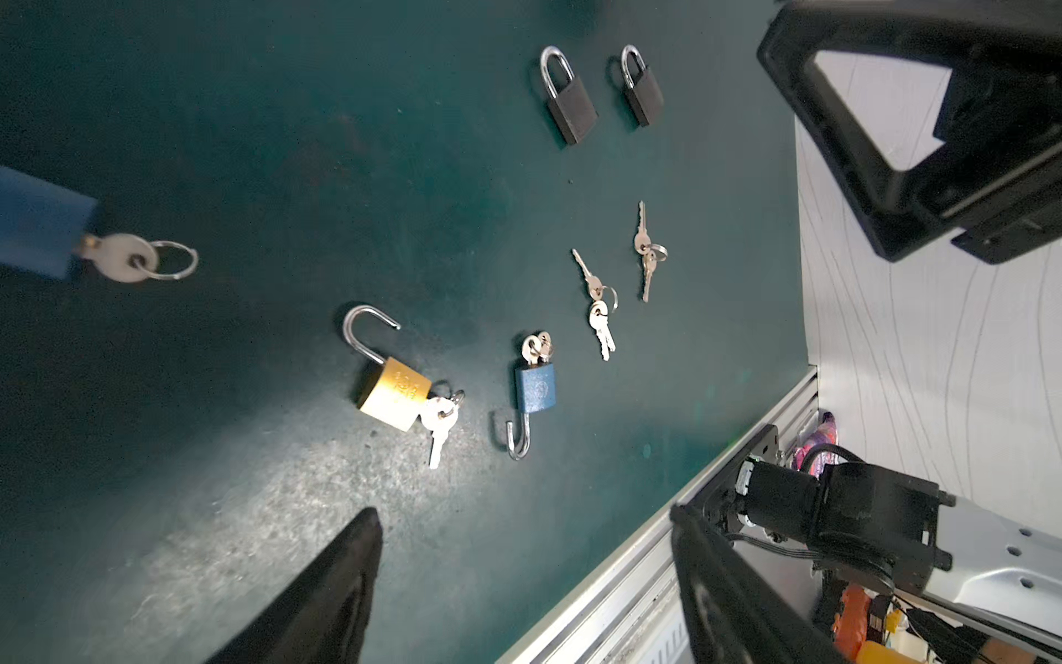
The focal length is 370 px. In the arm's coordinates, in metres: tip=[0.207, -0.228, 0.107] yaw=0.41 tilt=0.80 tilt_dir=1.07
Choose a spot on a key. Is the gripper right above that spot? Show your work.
Key: pixel (438, 421)
Spot straight below the gripper: (381, 434)
Gap right in the picture ≈ 0.027 m
Gap up in the picture ≈ 0.001 m
Picture right, in the arm's axes = (cos(yaw), sin(yaw)) = (cos(0.41), sin(0.41)) = (0.917, 0.399)
Picture up, in the arm's axes = (-sin(yaw), cos(yaw)) = (-0.399, 0.917)
Move = gap right · picture right + gap up · picture up = 0.027 · (0.917, 0.399) + 0.001 · (-0.399, 0.917) = (0.024, 0.012) m
Target = tip + move = (0.207, -0.228) + (0.024, 0.012) = (0.231, -0.216) m
Length of the move = √(0.024² + 0.012²) = 0.027 m
Lined up (within 0.02 m)? 0.027 ≥ 0.02, so no
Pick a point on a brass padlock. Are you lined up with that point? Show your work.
Brass padlock: pixel (394, 394)
Spot straight below the gripper: (381, 434)
Gap right in the picture ≈ 0.002 m
Gap up in the picture ≈ 0.019 m
Picture right, in the arm's axes = (cos(yaw), sin(yaw)) = (cos(0.41), sin(0.41)) = (0.917, 0.399)
Picture up, in the arm's axes = (-sin(yaw), cos(yaw)) = (-0.399, 0.917)
Move = gap right · picture right + gap up · picture up = 0.002 · (0.917, 0.399) + 0.019 · (-0.399, 0.917) = (-0.006, 0.018) m
Target = tip + move = (0.207, -0.228) + (-0.006, 0.018) = (0.201, -0.210) m
Length of the move = √((-0.006)² + 0.018²) = 0.019 m
Lined up (within 0.02 m)? 0.019 < 0.02, so yes
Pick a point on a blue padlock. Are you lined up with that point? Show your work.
Blue padlock: pixel (535, 388)
Spot straight below the gripper: (381, 434)
Gap right in the picture ≈ 0.085 m
Gap up in the picture ≈ 0.012 m
Picture right, in the arm's axes = (cos(yaw), sin(yaw)) = (cos(0.41), sin(0.41)) = (0.917, 0.399)
Picture up, in the arm's axes = (-sin(yaw), cos(yaw)) = (-0.399, 0.917)
Move = gap right · picture right + gap up · picture up = 0.085 · (0.917, 0.399) + 0.012 · (-0.399, 0.917) = (0.073, 0.045) m
Target = tip + move = (0.207, -0.228) + (0.073, 0.045) = (0.280, -0.183) m
Length of the move = √(0.073² + 0.045²) = 0.086 m
Lined up (within 0.02 m)? 0.086 ≥ 0.02, so no
